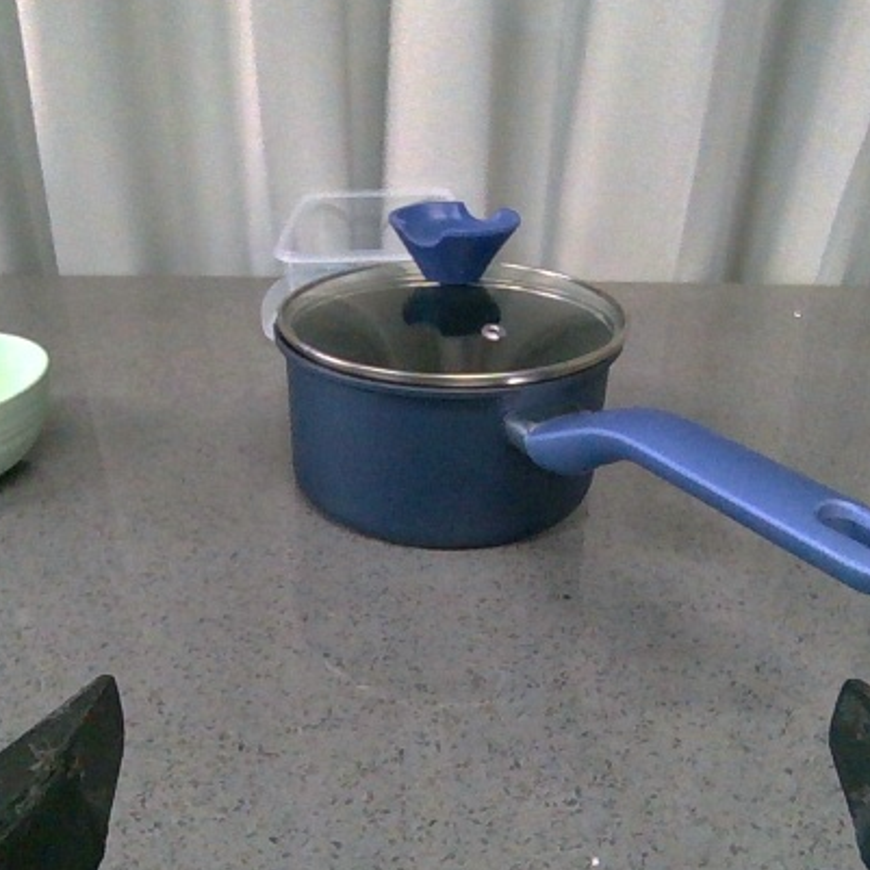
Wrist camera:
Input: How much space is there between your fingertips and the long handle seen at (736, 495) in millimeters? A rough figure will do. Don't use digits.
Output: one hundred eighty-nine millimetres
